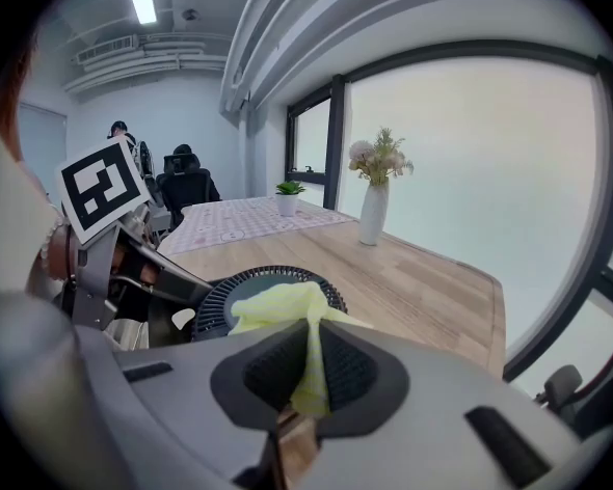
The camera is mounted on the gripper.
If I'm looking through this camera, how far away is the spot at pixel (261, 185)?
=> ~214.4 cm
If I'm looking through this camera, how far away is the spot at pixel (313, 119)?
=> ~142.5 cm
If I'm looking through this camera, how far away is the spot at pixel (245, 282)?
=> ~16.1 cm
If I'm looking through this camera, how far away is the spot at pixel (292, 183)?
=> ~66.2 cm
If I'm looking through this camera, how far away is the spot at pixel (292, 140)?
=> ~181.8 cm
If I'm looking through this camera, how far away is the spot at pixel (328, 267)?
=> ~34.8 cm
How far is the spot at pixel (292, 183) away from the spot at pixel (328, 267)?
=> ~46.4 cm
